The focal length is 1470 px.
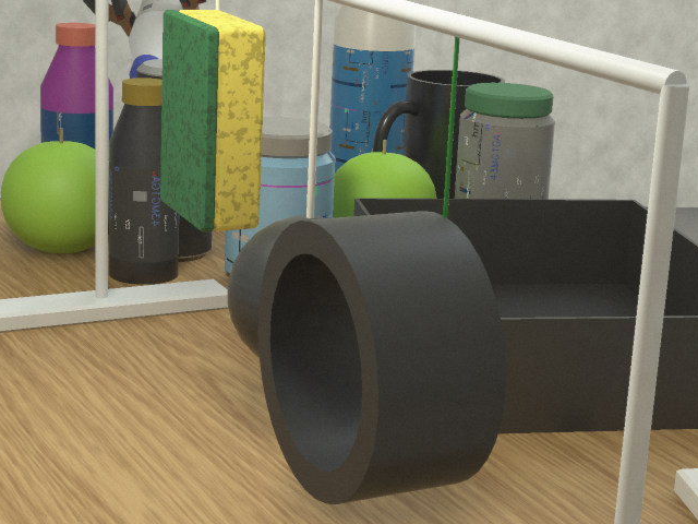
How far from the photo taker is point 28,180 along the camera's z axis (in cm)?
98.9

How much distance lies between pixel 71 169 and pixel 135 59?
0.318 metres

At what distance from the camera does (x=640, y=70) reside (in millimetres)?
408

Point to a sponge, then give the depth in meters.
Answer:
(212, 118), 0.646 meters

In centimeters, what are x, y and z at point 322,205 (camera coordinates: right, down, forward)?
(-1.7, -3.6, 95.4)

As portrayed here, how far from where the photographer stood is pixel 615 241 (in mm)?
1002

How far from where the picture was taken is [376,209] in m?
0.967

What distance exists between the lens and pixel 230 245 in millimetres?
964

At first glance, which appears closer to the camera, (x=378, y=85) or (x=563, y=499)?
(x=563, y=499)

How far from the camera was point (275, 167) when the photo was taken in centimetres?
93.2

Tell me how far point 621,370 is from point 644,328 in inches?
13.65

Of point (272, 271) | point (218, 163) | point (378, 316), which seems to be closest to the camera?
point (378, 316)

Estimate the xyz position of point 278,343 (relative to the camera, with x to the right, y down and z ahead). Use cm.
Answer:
(-2.6, 3.0, 54.8)

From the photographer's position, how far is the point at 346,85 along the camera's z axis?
47.32 inches

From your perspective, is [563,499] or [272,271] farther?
[563,499]

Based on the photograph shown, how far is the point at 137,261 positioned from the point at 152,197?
44 mm

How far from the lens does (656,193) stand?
0.406 meters

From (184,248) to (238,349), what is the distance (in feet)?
0.580

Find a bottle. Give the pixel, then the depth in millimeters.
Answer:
[137,191], 951 millimeters
